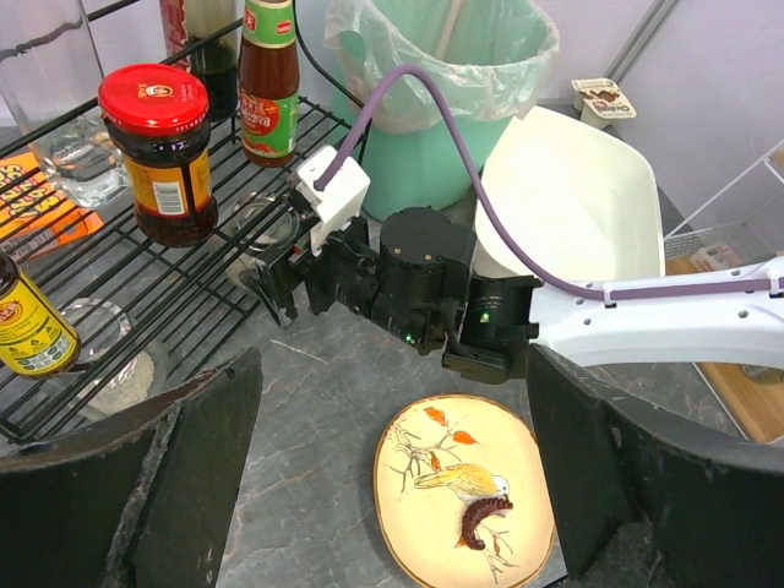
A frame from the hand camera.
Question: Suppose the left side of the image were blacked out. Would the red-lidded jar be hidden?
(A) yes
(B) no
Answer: (A)

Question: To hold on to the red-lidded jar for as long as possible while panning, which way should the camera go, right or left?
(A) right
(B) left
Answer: (B)

